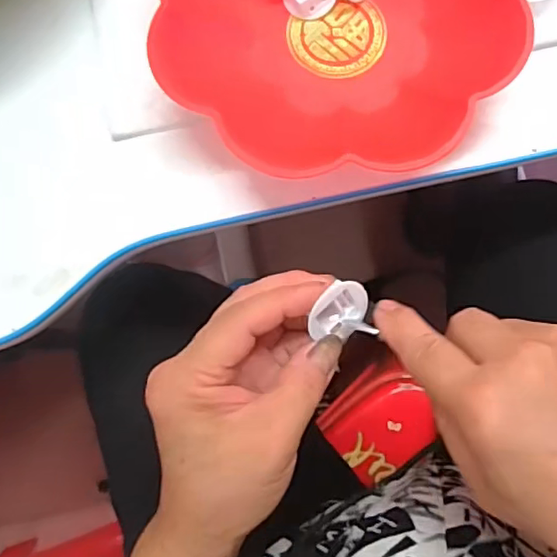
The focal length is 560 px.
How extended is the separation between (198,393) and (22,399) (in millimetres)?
888

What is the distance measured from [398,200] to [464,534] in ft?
2.249

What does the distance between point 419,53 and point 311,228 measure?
63.4 cm

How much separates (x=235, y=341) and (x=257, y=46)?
18.1 cm

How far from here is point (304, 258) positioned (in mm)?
966

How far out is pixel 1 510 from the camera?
1018 mm

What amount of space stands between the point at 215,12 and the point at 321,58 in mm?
66

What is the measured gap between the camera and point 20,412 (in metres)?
1.032

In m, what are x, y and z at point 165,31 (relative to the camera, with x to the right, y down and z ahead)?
(-0.058, -0.136, 0.304)

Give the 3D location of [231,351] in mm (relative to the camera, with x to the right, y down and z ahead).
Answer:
(-17, 29, 249)

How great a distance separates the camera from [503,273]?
1.572ft

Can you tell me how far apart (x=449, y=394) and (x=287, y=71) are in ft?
0.686

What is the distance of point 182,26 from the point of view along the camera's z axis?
0.309 metres

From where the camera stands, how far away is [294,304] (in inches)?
10.03

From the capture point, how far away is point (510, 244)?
0.479m

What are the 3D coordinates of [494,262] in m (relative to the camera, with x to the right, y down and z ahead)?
(0.197, -0.017, 0.484)

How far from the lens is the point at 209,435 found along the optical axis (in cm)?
23.7

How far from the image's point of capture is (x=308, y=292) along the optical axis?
0.258 meters
